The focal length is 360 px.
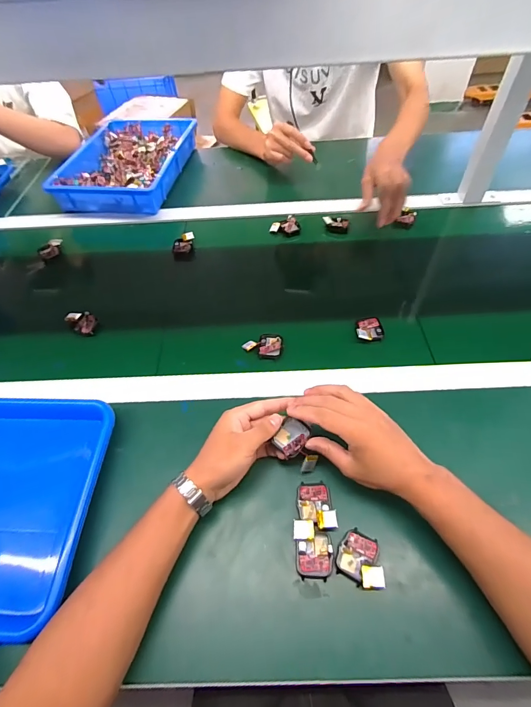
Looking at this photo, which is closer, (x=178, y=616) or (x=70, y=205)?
(x=178, y=616)

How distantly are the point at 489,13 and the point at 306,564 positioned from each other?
0.460m

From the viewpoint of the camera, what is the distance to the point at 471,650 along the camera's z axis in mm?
331

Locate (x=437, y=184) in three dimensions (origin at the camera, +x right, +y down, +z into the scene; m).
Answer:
(0.856, -0.844, 1.804)

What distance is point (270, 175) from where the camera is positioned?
2.870ft

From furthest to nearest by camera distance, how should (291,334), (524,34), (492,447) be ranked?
(291,334), (492,447), (524,34)

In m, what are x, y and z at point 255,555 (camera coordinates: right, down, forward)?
(-0.011, 0.218, 0.391)

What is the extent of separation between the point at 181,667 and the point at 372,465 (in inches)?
10.19

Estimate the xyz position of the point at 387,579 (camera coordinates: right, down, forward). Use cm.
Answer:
(12.6, 23.3, 37.3)

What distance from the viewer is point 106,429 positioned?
44.8cm

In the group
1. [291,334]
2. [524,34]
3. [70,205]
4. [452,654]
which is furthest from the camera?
[70,205]

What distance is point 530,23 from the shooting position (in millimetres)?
220

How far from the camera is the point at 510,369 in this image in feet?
1.666

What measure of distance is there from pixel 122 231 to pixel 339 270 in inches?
28.30

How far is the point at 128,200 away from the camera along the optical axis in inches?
29.13

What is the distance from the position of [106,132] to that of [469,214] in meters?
0.872

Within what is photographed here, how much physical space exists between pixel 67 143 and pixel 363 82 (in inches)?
29.68

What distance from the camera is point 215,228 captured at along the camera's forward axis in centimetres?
74.7

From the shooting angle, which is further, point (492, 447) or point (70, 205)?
point (70, 205)

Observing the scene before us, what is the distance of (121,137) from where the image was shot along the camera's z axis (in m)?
0.892

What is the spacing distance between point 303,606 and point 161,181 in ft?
2.543

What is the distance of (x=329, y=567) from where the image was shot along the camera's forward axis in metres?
0.373
